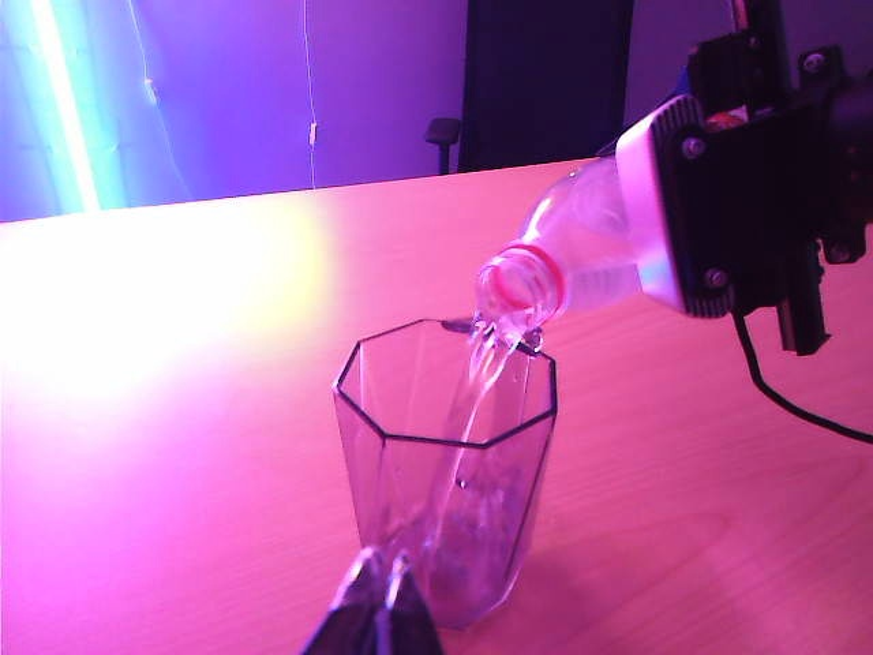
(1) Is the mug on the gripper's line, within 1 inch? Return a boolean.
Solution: false
